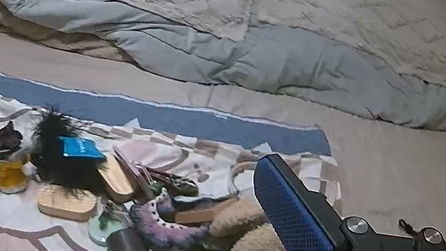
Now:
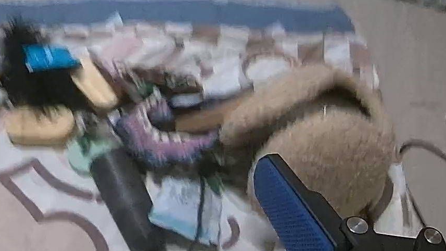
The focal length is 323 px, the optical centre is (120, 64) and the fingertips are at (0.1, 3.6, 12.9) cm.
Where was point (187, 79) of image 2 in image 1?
[188, 181]
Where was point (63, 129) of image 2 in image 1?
[86, 208]
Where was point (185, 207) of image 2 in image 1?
out of view
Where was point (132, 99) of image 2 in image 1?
[145, 193]
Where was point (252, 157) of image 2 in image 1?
[230, 245]
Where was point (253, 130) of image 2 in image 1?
[234, 226]
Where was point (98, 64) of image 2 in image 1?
[119, 160]
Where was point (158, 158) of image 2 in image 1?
[161, 239]
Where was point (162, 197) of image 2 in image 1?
out of view
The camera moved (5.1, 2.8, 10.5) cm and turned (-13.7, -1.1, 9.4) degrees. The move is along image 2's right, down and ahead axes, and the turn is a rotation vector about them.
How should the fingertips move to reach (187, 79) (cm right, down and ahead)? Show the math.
Same point in image 1: (188, 181)
Lens distortion: too large to triangulate
Estimated depth ≈ 35.7 cm
Right of the camera = (x − centre x) × depth ÷ focal length = (187 − 120) × 35.7 ÷ 323 = 7.4 cm
Down from the camera = (y − centre y) × depth ÷ focal length = (79 − 64) × 35.7 ÷ 323 = 1.7 cm
Offset = (right, down, depth) − fingertips = (7.4, 1.7, 35.7) − (0.1, 3.6, 12.9) = (7.3, -1.9, 22.8) cm
Between the fingers? no
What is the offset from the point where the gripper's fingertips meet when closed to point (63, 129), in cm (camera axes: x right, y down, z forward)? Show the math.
Same point in image 1: (86, 208)
Lens distortion: significant, but it mostly cancels in the depth
With the camera's turn undone = (86, 208) rotated by (13.7, 1.1, -9.4) degrees = (111, 126)
Parallax in x = 111 − 63 = 48 px
Pixels from centre = 111 − 120 = -9 px
Depth = (focal length × move right − pixels from centre × move ahead) ÷ parallax = (323 × 5.1 − (-9) × 10.5) ÷ 48 = (1647.3 − (-94.5)) ÷ 48 = 1741.8 ÷ 48 = 36.3 cm
Right of the camera ≈ -6.6 cm
Down from the camera ≈ 7.5 cm
Offset = (right, down, depth) − fingertips = (-6.6, 7.5, 36.3) − (0.1, 3.6, 12.9) = (-6.7, 3.9, 23.4) cm
Between the fingers? no
